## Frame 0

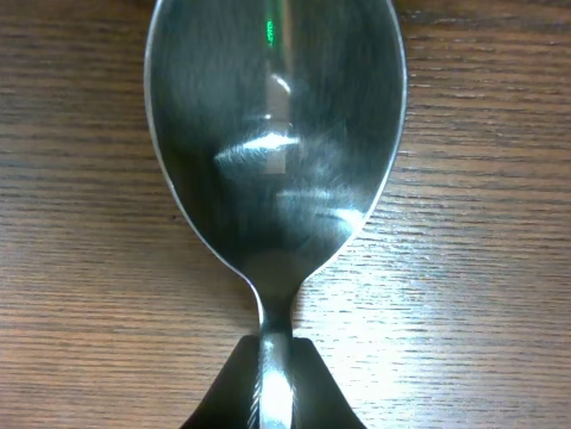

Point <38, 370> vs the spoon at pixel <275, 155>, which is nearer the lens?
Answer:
the spoon at pixel <275, 155>
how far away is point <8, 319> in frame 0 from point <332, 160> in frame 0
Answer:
~9.4 cm
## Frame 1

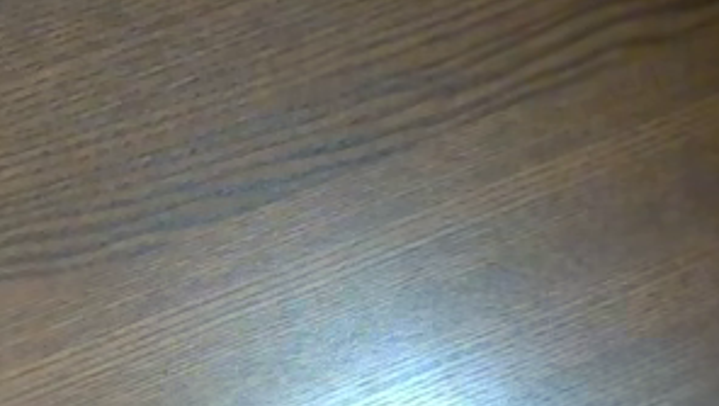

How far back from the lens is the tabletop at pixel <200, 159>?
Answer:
~24.9 cm
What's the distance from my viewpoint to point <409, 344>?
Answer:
~28.4 cm
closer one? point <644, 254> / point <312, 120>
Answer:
point <312, 120>
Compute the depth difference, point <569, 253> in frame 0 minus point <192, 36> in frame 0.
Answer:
~2.7 cm
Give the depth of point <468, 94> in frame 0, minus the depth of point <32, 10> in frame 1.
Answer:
-15.0 cm
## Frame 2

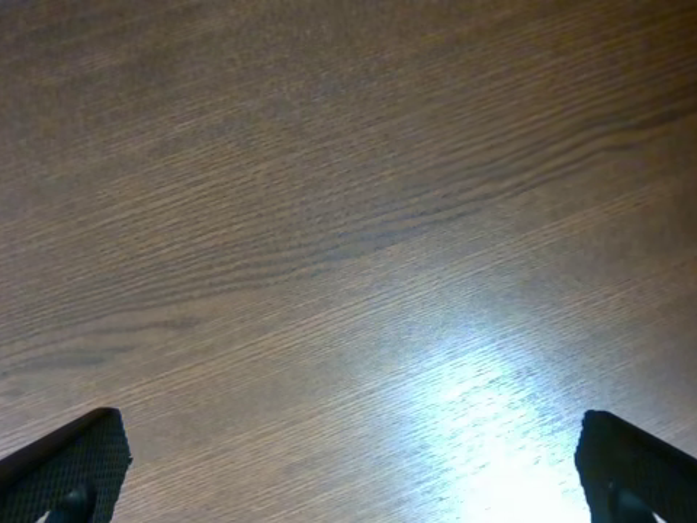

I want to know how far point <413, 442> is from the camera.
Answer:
~28.3 cm
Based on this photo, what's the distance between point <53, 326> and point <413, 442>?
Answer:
~20.9 cm
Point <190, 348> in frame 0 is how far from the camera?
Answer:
~10.6 cm
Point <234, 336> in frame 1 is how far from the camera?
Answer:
~26.1 cm
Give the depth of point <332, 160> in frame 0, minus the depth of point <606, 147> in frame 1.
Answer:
-22.2 cm
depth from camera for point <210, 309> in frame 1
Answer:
~25.7 cm
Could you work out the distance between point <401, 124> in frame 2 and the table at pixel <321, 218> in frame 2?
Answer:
~6.6 cm
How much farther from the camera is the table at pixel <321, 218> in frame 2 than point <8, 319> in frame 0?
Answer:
15.1 cm
